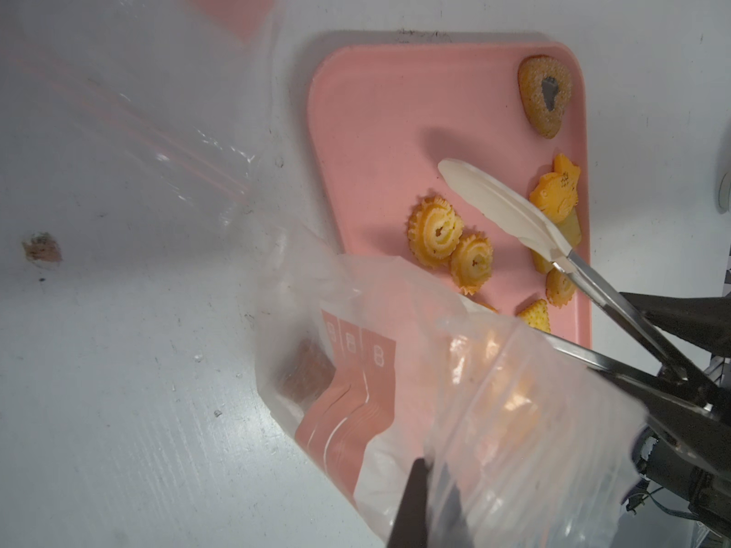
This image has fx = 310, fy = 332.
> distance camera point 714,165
Approximately 15.4 inches.
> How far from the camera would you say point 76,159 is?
Looks like 5.7 inches.
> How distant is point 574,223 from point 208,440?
I'd say 12.5 inches.
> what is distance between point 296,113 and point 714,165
I get 23.6 inches.
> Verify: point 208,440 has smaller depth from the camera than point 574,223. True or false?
True.
